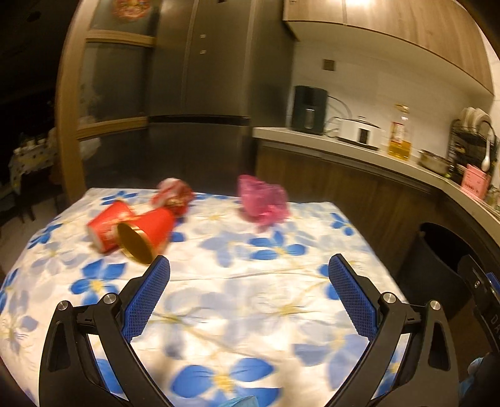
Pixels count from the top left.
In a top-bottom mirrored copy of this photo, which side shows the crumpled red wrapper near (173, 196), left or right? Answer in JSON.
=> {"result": "left"}
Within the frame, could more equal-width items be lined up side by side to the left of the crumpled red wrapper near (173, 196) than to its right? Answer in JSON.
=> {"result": "no"}
